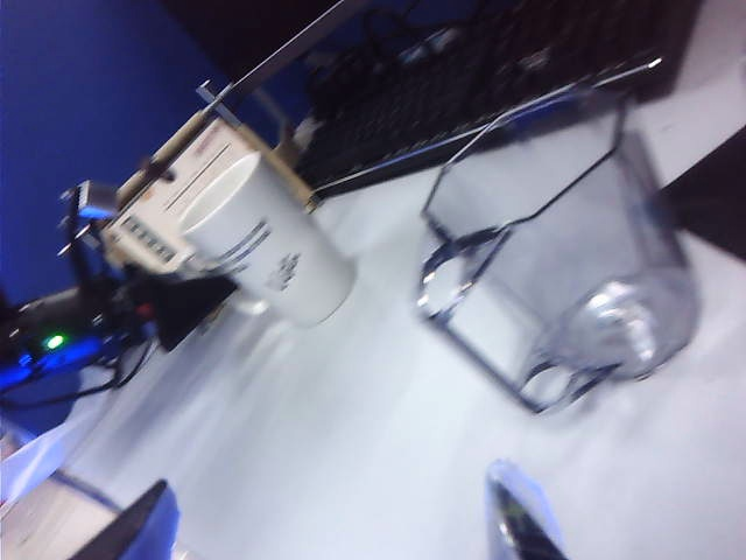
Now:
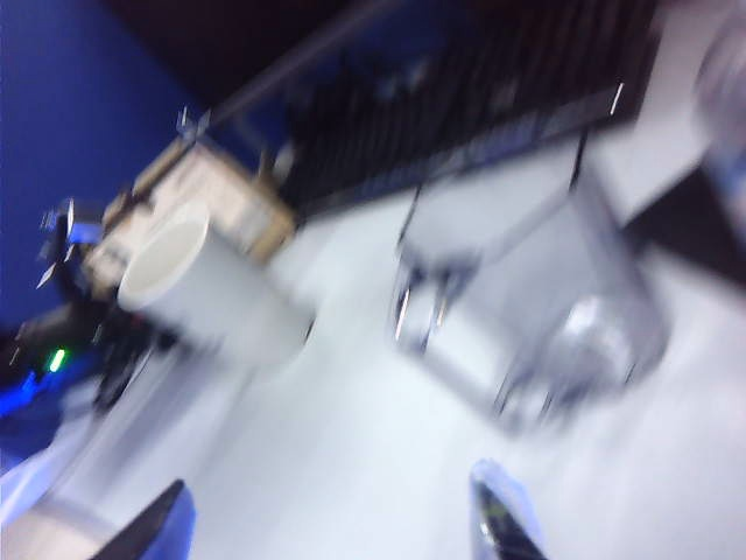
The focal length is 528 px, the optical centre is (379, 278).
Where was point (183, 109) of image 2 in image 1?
[204, 78]
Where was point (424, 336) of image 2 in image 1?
[447, 312]
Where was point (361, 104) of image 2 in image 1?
[384, 73]
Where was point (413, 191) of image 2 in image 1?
[435, 169]
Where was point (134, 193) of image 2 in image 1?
[154, 163]
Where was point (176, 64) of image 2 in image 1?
[196, 31]
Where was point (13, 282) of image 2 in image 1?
[37, 251]
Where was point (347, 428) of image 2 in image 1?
[363, 403]
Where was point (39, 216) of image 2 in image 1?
[58, 189]
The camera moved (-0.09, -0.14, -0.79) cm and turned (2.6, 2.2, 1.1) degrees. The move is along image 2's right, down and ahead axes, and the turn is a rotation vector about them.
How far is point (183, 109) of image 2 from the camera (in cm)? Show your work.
In image 1: (204, 78)
Lens distortion: small
Without the rotation = (204, 78) rotated by (-2.6, -2.2, -1.1) degrees = (181, 106)
Shift in y = 106 − 109 = -3 px, too small to triangulate
Depth ≈ 82.8 cm
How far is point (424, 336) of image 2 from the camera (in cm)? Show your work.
In image 1: (447, 312)
Lens distortion: small
Without the rotation = (447, 312) rotated by (-2.6, -2.2, -1.1) degrees = (428, 335)
Shift in x = 428 − 424 = 4 px, too small to triangulate
Depth ≈ 33.3 cm
